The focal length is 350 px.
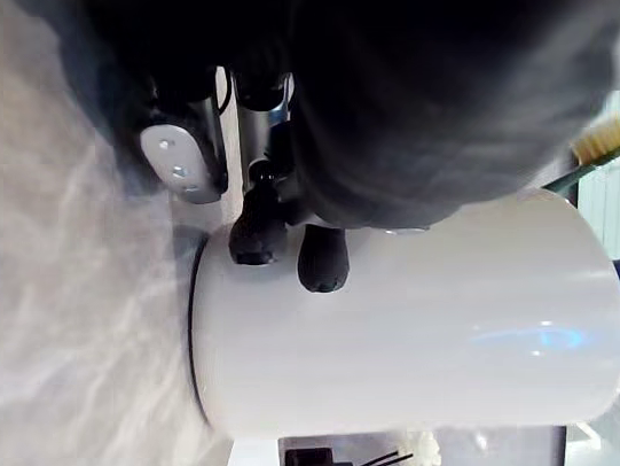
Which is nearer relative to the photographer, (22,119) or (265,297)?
(22,119)

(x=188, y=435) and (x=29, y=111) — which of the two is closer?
(x=29, y=111)

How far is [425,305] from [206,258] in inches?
3.34

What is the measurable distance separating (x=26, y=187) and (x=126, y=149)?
0.091 ft

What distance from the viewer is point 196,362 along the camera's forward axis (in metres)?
0.130

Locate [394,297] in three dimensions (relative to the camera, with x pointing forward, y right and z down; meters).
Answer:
(0.122, 0.030, 0.023)

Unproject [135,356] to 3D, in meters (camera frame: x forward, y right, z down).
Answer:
(0.097, -0.049, 0.035)

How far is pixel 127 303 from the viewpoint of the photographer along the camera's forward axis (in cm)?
9.3

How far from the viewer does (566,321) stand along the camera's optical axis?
116 millimetres

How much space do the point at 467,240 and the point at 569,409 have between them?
7.0 centimetres

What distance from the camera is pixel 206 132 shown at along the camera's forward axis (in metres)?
0.092

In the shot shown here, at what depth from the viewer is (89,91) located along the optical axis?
0.265ft

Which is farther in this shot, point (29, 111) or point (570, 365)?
point (570, 365)

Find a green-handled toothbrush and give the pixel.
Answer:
(598, 148)

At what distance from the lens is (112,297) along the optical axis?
87 millimetres

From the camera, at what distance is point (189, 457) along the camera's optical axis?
0.404 feet

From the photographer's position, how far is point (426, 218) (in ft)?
0.261

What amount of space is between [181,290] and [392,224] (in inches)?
3.20
